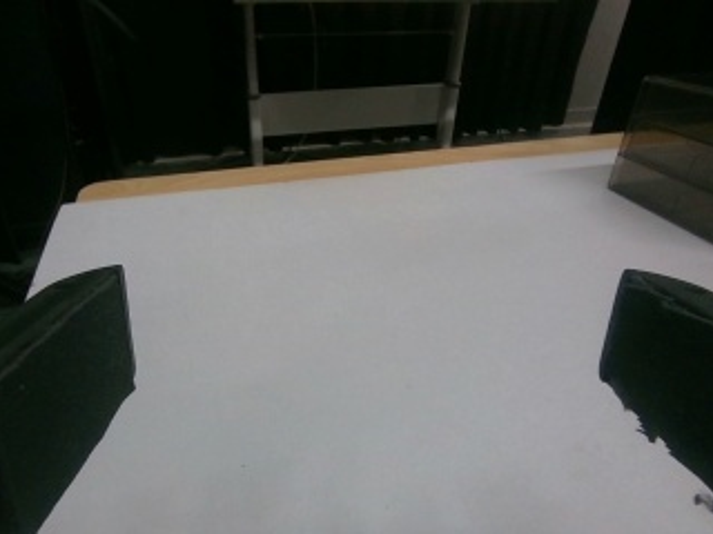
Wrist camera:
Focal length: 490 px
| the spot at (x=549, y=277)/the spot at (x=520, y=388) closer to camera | The spot at (x=520, y=388). |
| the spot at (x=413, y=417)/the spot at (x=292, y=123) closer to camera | The spot at (x=413, y=417). |
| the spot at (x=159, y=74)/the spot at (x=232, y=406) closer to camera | The spot at (x=232, y=406). |
